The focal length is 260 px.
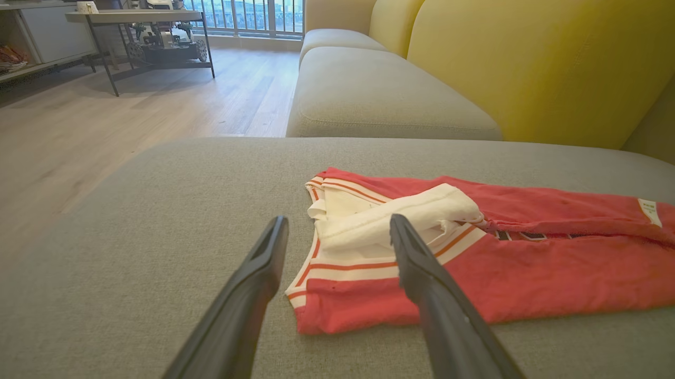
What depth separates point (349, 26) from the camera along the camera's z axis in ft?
8.10

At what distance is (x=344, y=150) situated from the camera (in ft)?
1.29

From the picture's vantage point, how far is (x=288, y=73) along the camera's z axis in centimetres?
236.9

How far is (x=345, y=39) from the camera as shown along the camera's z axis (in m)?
1.77

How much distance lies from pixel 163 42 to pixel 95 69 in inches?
24.13

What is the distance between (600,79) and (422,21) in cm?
100.8

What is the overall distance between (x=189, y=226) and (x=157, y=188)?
94 mm

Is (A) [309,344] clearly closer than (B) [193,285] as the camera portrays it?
Yes

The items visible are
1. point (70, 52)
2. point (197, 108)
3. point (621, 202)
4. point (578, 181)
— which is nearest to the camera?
point (621, 202)

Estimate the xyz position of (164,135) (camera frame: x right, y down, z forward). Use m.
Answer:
(-0.837, -0.318, 1.219)

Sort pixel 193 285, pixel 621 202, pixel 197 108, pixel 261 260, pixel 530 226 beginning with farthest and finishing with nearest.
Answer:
pixel 197 108
pixel 621 202
pixel 530 226
pixel 193 285
pixel 261 260

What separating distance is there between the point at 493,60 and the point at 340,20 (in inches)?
86.31

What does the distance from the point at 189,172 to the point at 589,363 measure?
428 millimetres

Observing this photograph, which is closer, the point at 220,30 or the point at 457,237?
the point at 457,237

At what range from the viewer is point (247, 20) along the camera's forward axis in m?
3.31

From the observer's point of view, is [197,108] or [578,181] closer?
[578,181]

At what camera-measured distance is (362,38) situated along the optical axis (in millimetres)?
1935

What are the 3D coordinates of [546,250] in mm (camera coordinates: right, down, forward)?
(187, 45, 226)

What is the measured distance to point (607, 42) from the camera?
0.50 m

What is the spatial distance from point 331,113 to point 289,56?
117.92 inches

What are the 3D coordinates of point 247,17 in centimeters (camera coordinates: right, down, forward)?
(-118.7, -239.8, 328.5)

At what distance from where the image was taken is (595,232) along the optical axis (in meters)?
0.25

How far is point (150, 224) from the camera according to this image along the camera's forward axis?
24.8 cm
